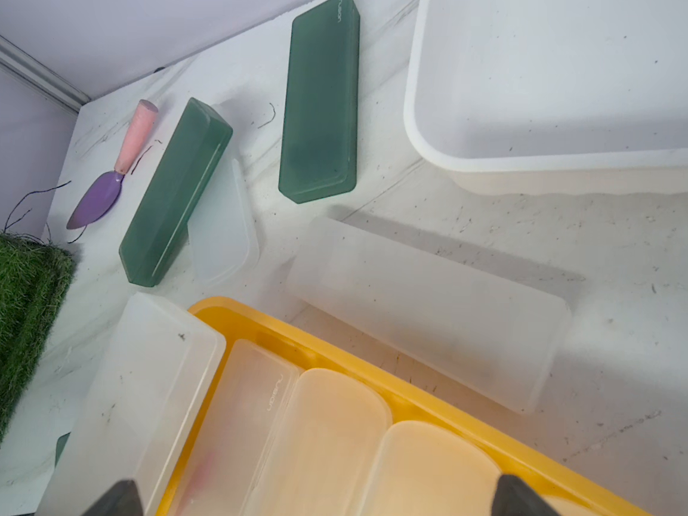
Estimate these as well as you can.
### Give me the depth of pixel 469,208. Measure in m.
0.308 m

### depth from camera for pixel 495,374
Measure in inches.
9.6 in

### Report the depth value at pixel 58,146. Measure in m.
0.698 m

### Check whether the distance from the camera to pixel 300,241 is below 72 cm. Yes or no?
Yes

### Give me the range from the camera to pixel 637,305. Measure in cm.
24.6 cm

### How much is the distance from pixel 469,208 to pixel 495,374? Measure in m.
0.118 m

